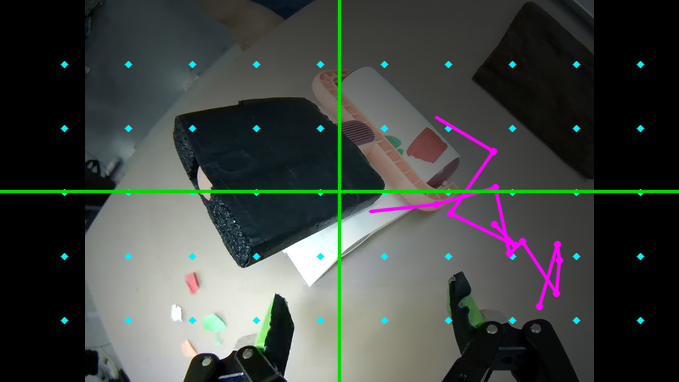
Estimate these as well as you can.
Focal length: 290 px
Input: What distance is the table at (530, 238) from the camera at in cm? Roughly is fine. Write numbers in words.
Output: twenty-one centimetres
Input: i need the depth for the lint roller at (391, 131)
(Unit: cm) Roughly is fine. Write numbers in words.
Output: nineteen centimetres
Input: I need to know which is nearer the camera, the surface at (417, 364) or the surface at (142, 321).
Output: the surface at (417, 364)
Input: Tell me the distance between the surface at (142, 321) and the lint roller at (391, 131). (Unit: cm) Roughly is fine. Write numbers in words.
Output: thirty-five centimetres
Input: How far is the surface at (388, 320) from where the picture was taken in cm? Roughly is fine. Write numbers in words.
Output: twenty-two centimetres
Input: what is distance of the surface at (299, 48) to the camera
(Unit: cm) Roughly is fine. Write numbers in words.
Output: twenty-nine centimetres
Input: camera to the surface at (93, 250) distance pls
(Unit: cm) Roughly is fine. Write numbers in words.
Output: thirty centimetres
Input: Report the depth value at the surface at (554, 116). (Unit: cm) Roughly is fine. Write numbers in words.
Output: twenty-two centimetres
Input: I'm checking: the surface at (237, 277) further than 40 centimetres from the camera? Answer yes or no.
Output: no
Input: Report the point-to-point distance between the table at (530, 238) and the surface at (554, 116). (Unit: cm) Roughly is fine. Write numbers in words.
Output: twelve centimetres
